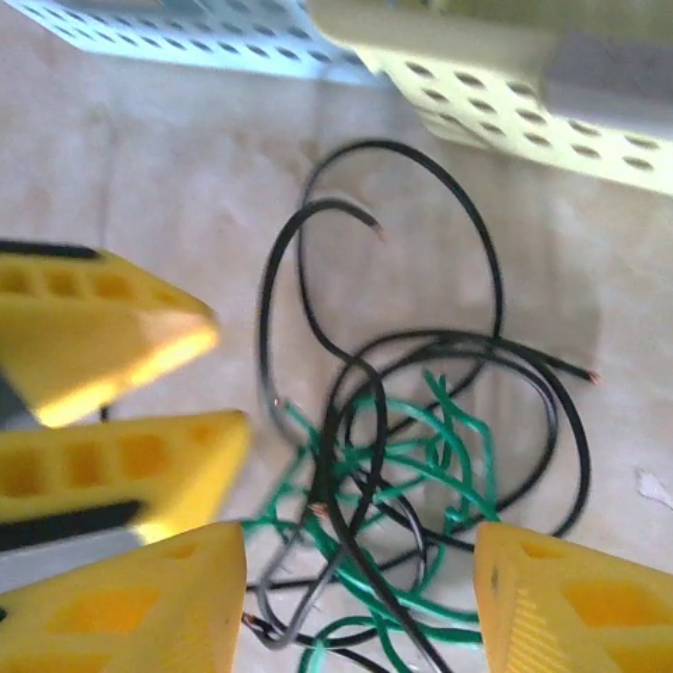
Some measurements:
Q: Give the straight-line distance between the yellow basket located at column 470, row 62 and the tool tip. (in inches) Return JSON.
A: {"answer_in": 3.8}
